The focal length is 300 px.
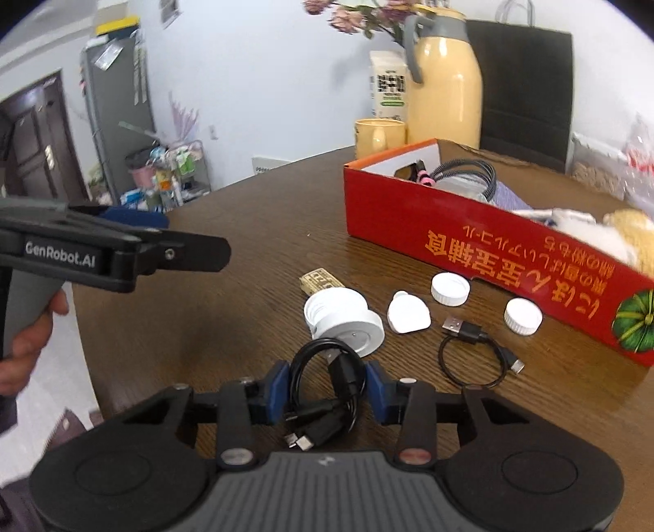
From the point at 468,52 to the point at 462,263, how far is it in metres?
0.42

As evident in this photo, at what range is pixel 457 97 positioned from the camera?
39.3cm

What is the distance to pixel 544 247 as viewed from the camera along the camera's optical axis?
6.82 inches

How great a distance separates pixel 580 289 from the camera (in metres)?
0.17

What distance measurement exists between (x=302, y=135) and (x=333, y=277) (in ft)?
3.22

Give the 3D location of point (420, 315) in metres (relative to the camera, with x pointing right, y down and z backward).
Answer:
(0.061, 0.014, -0.195)

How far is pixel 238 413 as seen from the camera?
7.3 centimetres

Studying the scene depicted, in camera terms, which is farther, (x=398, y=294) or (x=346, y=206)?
(x=346, y=206)

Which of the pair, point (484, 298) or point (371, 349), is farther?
point (484, 298)

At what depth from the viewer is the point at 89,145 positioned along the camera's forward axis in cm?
243.8

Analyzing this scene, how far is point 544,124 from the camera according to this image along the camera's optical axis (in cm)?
39.1

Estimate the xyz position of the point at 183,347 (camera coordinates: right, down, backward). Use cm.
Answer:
(-10.6, 3.8, -20.3)

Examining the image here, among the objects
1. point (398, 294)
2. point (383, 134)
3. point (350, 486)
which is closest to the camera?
point (350, 486)

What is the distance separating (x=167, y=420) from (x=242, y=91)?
144.5 centimetres

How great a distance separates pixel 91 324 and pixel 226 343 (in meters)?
0.16

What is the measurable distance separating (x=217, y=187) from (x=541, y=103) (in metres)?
1.72

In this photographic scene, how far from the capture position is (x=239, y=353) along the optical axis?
19.6cm

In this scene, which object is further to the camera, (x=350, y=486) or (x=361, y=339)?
(x=361, y=339)

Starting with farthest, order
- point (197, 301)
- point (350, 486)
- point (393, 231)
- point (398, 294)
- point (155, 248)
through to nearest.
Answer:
point (393, 231) > point (197, 301) > point (398, 294) > point (155, 248) > point (350, 486)

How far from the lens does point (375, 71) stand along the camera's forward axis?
50.5 cm

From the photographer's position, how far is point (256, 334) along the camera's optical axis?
0.21 m

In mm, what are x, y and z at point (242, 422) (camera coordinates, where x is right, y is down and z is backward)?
(-21, 32, -69)

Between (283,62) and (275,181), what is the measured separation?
0.79 meters
